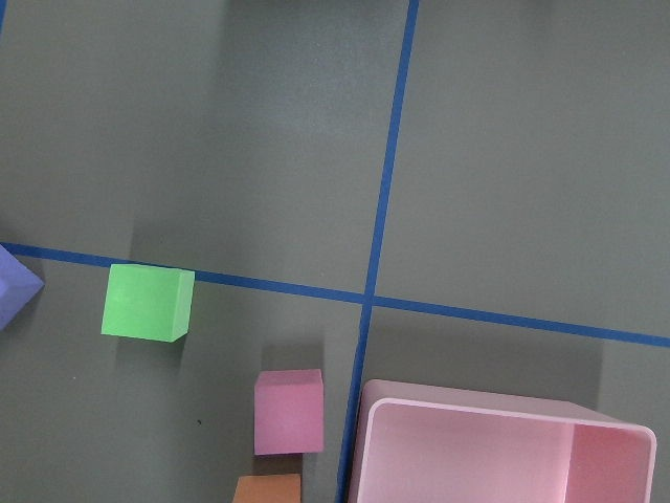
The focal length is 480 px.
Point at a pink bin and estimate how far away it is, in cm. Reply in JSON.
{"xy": [431, 444], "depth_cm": 48.8}
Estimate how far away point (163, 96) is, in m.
0.477
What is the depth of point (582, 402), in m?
0.501
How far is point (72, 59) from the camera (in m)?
0.471
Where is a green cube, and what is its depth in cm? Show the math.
Location: (148, 303)
Edges: (144, 337), (152, 267)
Apparent size = sqrt((152 - 144)^2 + (337 - 267)^2) = 70 px
True size: about 6.1 cm
Distance from the camera = focal length * true size / apparent size = 480 * 6.1 / 70 = 41.8 cm
